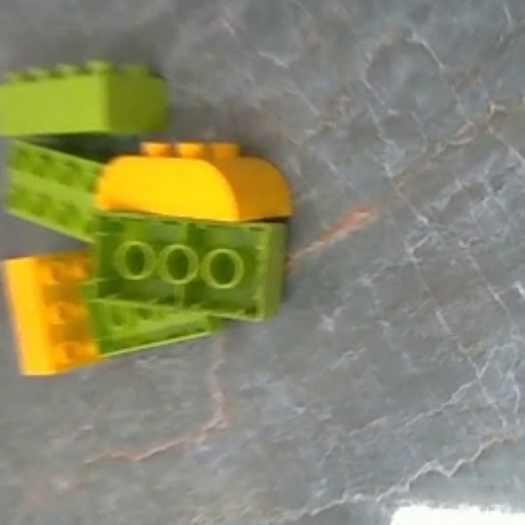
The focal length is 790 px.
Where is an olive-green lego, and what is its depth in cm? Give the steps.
Location: (49, 181)
Edge pixels: (41, 225), (62, 153)
Size in pixels = √((62 − 41)² + (225 − 153)²) = 75 px
Real size ≈ 3.0 cm
Depth = focal length × real size ÷ size in pixels = 790 × 3.0 ÷ 75 = 31.6 cm
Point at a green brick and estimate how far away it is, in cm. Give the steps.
Location: (219, 270)
Edge pixels: (93, 260), (283, 273)
Size in pixels = √((283 − 93)² + (273 − 260)²) = 190 px
Real size ≈ 6.7 cm
Depth = focal length × real size ÷ size in pixels = 790 × 6.7 ÷ 190 = 27.9 cm
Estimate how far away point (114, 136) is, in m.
0.315
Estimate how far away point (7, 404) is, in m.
0.395
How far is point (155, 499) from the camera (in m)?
0.341
